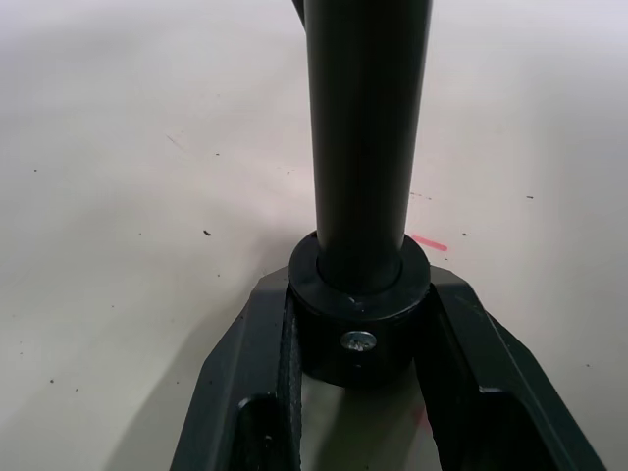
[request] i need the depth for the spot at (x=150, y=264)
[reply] Approximately 11.2cm.
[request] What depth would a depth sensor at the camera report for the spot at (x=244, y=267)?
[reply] Approximately 11.2cm.
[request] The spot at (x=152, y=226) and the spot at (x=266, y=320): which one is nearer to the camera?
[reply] The spot at (x=266, y=320).
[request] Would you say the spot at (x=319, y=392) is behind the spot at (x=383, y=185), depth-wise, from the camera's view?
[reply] Yes.
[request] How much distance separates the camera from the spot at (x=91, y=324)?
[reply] Approximately 9.9cm.
